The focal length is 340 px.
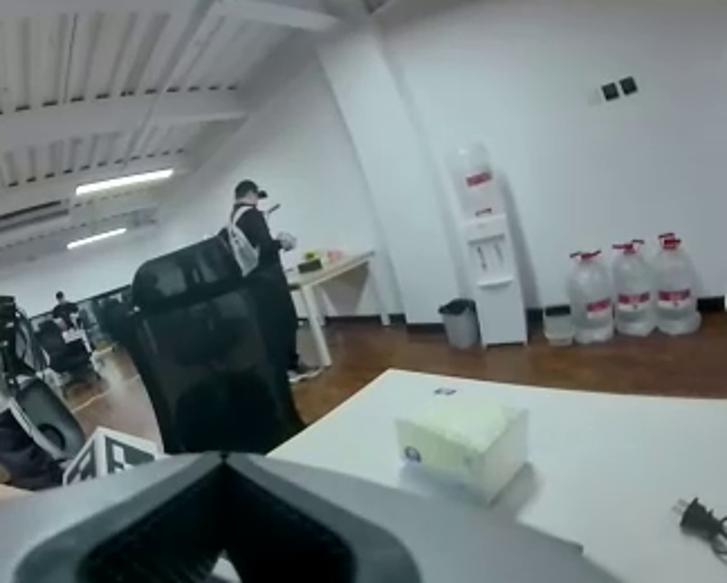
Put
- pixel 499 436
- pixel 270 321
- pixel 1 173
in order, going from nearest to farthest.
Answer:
pixel 499 436 < pixel 270 321 < pixel 1 173

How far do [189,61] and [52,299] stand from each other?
3.504 metres

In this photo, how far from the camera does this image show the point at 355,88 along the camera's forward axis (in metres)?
2.541

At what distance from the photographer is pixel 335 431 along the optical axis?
56.4cm

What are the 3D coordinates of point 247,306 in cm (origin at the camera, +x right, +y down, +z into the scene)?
(-32.3, 4.2, 92.5)

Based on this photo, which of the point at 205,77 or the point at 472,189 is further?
the point at 205,77

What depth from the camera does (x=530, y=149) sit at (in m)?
2.232

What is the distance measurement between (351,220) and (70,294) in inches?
148.28

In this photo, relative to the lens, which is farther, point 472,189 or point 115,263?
point 115,263

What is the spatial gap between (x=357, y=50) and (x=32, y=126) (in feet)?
9.192

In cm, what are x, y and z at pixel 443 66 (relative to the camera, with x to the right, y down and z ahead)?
(66.7, -157.9, 229.7)

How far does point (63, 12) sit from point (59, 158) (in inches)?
107.04

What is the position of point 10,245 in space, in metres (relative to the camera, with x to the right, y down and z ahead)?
(-4.468, -0.645, 2.762)

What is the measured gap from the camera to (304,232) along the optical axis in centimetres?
360.5

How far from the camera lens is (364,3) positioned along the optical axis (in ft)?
7.499

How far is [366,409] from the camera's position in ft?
2.025

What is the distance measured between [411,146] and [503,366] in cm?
160.8

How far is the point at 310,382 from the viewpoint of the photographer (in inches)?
100.71

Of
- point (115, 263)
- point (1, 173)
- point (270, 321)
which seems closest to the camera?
point (270, 321)

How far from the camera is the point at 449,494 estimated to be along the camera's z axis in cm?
38.5

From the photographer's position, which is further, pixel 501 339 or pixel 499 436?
pixel 501 339

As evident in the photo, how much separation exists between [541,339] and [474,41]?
78.47 inches

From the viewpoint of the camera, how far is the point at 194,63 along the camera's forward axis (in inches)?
98.38
